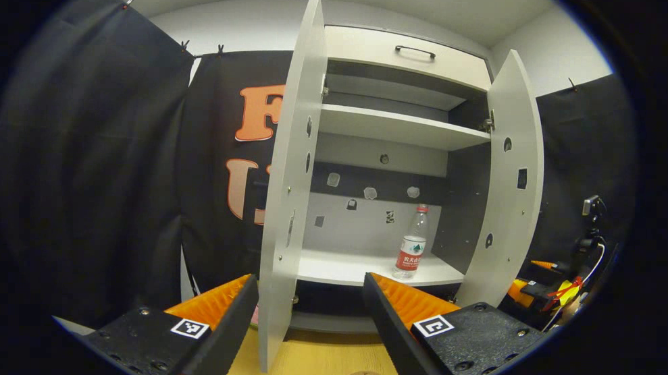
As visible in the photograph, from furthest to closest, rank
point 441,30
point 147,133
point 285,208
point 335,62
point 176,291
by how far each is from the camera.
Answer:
point 441,30 → point 176,291 → point 147,133 → point 335,62 → point 285,208

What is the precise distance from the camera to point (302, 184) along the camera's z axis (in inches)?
13.53

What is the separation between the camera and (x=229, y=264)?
2.887 feet

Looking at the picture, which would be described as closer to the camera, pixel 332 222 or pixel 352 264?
pixel 352 264

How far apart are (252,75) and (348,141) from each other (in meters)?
0.628

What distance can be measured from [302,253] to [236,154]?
551mm

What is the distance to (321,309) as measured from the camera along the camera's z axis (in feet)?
1.830

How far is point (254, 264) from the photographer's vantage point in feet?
2.886

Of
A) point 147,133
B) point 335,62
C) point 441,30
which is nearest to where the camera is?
point 335,62

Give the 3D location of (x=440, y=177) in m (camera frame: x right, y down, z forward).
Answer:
(0.411, -0.038, 0.758)

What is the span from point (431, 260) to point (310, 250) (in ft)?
1.356

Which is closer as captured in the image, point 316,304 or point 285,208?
point 285,208

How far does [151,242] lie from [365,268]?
0.811 meters

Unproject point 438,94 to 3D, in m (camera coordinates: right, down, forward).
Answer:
(0.352, -0.335, 0.588)

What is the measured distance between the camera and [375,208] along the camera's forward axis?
750mm

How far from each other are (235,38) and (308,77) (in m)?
1.162

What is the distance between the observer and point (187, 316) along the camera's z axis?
72mm

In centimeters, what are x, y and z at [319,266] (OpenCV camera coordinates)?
(-3.3, 24.2, 54.4)

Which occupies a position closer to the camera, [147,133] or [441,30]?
[147,133]

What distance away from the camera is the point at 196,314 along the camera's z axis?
3.04 inches

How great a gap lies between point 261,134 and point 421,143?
63.8 cm

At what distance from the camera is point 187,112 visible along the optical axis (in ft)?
2.600

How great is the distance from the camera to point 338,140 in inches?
28.97
